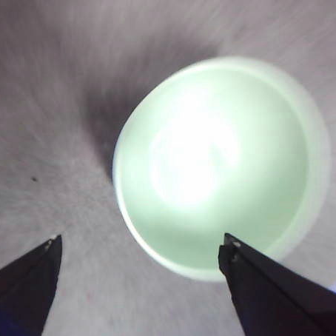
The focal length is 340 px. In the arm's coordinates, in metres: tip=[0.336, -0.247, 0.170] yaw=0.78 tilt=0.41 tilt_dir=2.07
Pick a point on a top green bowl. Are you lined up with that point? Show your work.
Top green bowl: pixel (218, 166)
Going straight down, the gripper lands at: (119, 216)
Gap right in the picture ≈ 0.085 m
Gap up in the picture ≈ 0.042 m
Picture right, in the arm's axes = (cos(yaw), sin(yaw)) = (cos(0.78), sin(0.78)) = (0.711, 0.703)
Picture up, in the arm's axes = (-sin(yaw), cos(yaw)) = (-0.703, 0.711)
Move = gap right × picture right + gap up × picture up = 0.085 × (0.711, 0.703) + 0.042 × (-0.703, 0.711) = (0.031, 0.090) m
New position = tip + move = (0.336, -0.247) + (0.031, 0.090) = (0.367, -0.157) m
Distance to move = √(0.031² + 0.090²) = 0.095 m
Lined up (within 0.02 m)? 0.095 ≥ 0.02, so no
